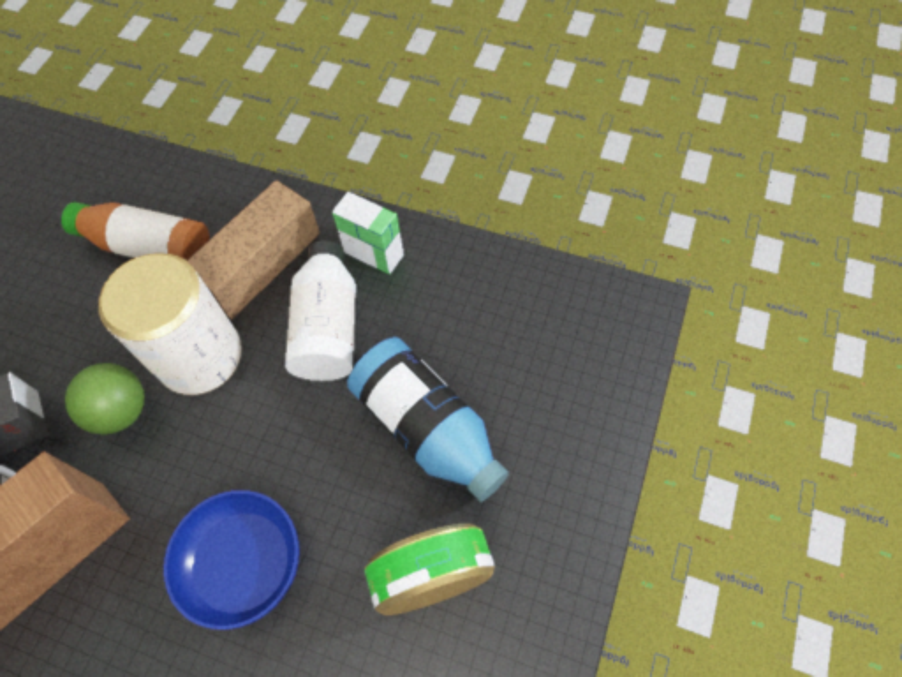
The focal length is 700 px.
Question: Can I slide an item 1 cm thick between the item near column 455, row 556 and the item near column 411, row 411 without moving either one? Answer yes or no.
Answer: yes

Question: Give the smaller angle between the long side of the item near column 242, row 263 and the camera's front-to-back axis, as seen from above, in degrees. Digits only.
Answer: 42

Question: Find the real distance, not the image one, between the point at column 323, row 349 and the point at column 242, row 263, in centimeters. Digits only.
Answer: 11

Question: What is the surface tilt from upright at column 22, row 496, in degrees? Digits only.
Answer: 90

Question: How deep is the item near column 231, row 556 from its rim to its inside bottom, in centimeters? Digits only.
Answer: 2

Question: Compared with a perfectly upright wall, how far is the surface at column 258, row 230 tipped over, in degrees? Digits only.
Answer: 90

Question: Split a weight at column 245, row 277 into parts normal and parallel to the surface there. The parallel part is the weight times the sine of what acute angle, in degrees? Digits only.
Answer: 89

